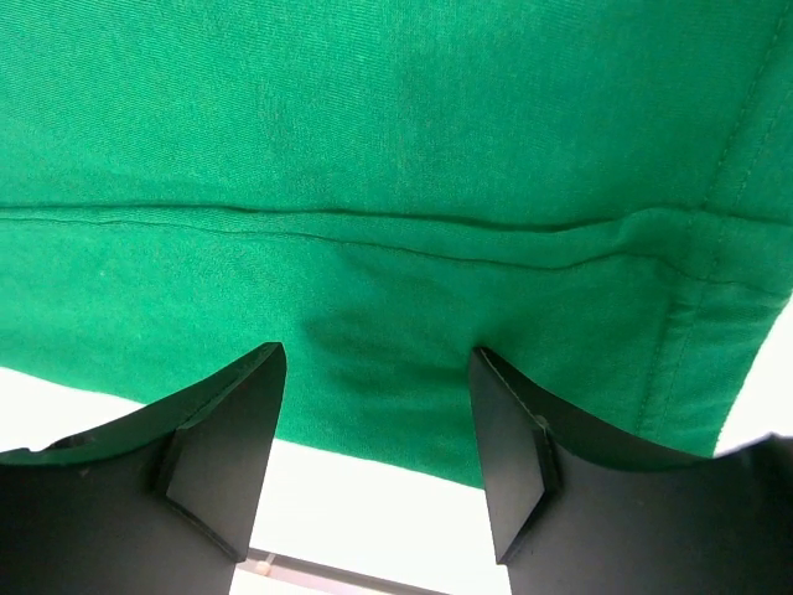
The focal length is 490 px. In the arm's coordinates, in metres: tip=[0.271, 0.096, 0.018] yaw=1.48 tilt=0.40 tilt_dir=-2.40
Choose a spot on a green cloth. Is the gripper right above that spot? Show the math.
Green cloth: pixel (384, 186)
Going straight down, the gripper lands at: (383, 345)
Error right in the image ~ -0.001 m
Error up in the image ~ 0.052 m
Image right, in the arm's axes = (cos(yaw), sin(yaw)) = (cos(1.48), sin(1.48)) = (0.091, 0.996)
Image up, in the arm's axes = (-sin(yaw), cos(yaw)) = (-0.996, 0.091)
Move = error right * image right + error up * image up = -0.001 * (0.091, 0.996) + 0.052 * (-0.996, 0.091) = (-0.052, 0.004) m
New position = tip + move = (0.271, 0.096) + (-0.052, 0.004) = (0.219, 0.100) m
Length of the move = sqrt((-0.052)**2 + 0.004**2) = 0.052 m
Lined up (within 0.02 m)? 0.052 >= 0.02, so no
